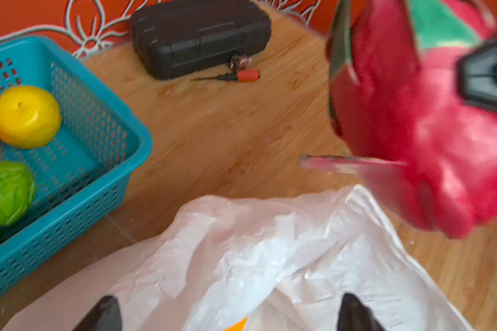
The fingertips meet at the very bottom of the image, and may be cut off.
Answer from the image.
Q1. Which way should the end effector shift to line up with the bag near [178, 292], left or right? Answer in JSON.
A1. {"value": "left"}

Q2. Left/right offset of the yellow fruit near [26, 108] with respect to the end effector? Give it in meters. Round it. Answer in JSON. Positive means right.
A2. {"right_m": -0.24}

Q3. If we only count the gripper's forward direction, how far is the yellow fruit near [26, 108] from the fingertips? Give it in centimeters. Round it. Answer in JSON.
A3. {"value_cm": 31}

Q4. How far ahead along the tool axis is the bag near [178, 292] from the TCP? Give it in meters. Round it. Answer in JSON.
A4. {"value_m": 0.07}

